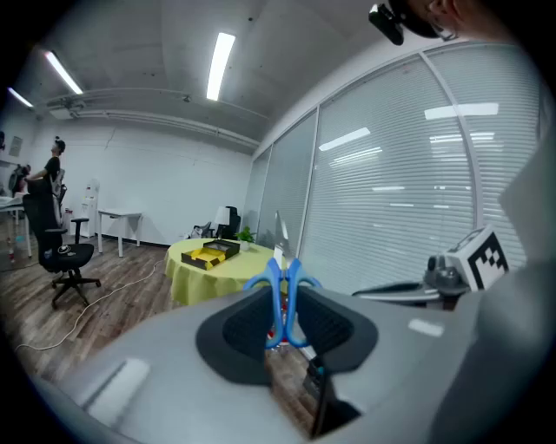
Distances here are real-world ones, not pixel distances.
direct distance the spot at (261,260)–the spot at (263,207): 1123 mm.
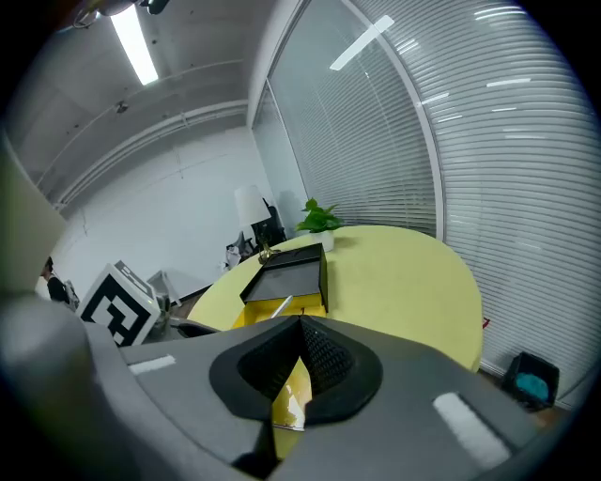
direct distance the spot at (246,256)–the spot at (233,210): 843 mm.
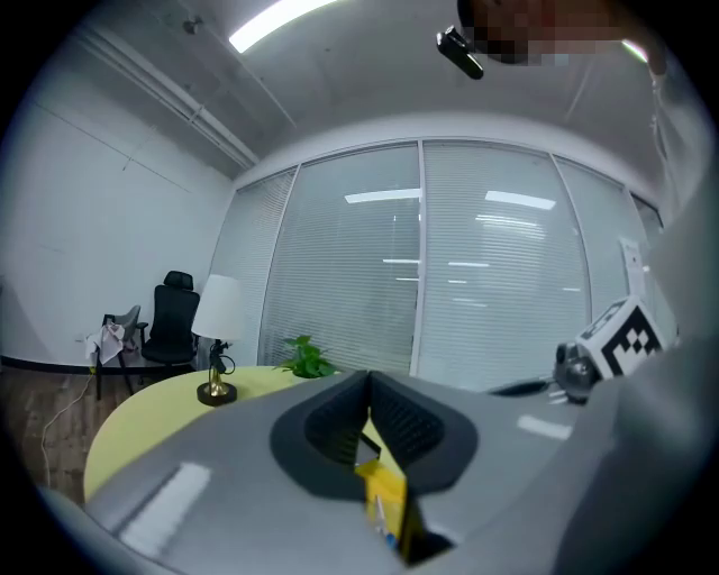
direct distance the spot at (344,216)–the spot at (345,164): 532 mm.
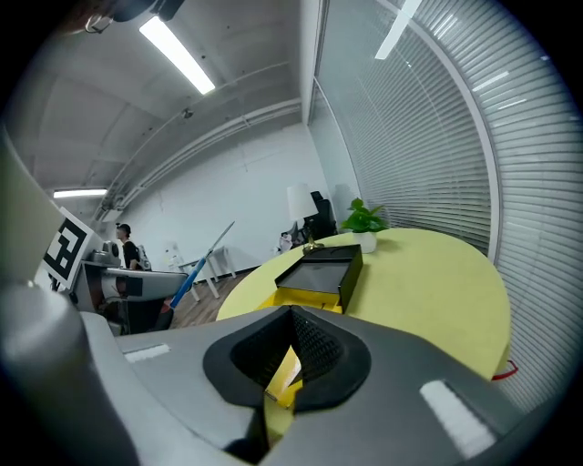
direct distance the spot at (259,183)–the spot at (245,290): 2425 mm.
